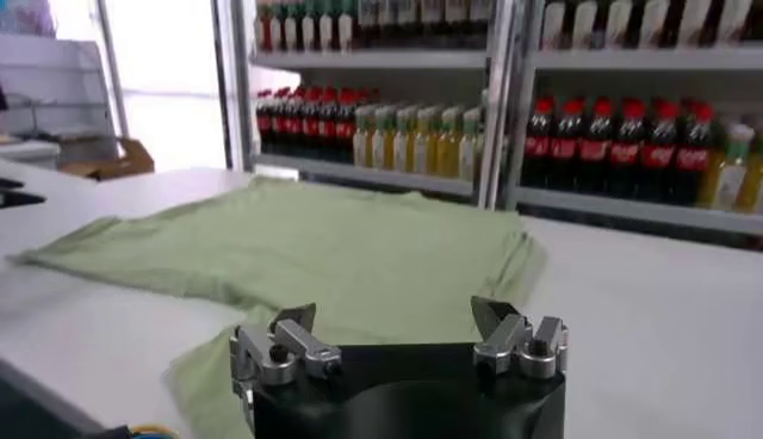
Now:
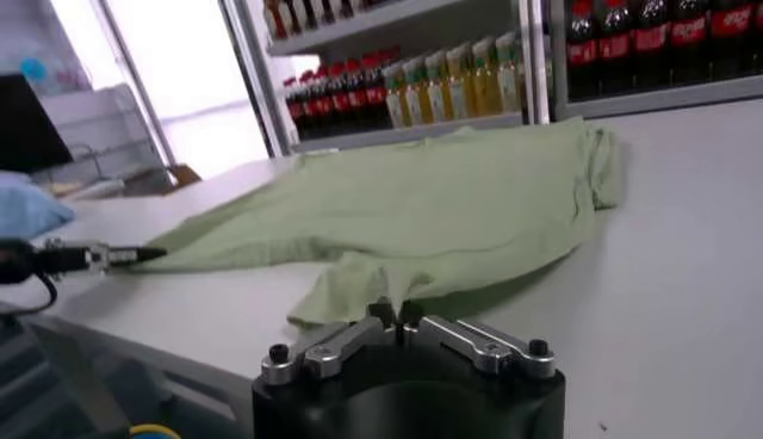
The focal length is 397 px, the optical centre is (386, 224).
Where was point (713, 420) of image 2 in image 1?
out of view
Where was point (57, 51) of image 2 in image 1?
out of view
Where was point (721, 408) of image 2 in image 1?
out of view
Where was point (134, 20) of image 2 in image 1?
out of view
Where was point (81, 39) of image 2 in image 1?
out of view
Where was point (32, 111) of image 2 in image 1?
out of view
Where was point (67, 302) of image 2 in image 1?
out of view
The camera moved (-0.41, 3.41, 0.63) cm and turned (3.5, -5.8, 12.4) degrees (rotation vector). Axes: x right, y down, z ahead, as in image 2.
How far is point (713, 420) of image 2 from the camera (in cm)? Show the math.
Same point in image 1: out of view, so can't triangulate
Depth by eye ≈ 17.0 cm
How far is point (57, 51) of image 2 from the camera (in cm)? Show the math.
Same point in image 1: out of view, so can't triangulate
Depth by eye ≈ 285.0 cm
